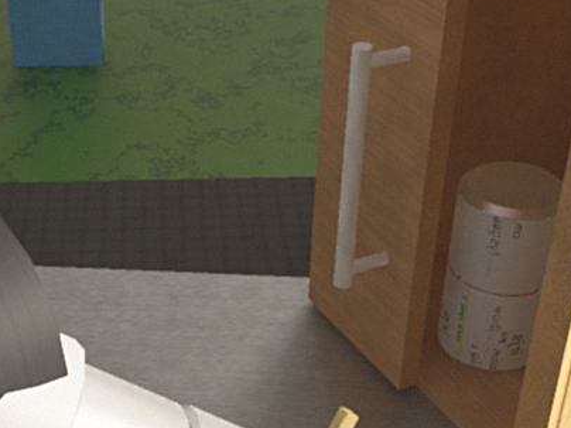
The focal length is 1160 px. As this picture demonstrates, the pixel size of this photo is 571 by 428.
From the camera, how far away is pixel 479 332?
73.5 cm

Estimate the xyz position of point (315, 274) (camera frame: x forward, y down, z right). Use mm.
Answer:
(810, 42, 21)

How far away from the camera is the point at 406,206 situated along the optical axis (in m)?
0.689

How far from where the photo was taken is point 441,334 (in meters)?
0.765

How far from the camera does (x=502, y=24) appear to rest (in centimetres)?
79.0

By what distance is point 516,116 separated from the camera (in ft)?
2.757

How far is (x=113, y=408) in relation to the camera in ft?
1.405

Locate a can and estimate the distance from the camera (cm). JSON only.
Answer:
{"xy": [498, 263], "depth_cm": 70.6}

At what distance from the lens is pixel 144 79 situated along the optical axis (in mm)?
2801

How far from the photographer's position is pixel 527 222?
0.689 m

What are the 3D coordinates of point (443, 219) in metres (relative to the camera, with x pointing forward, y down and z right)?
(0.854, 0.004, 0.114)
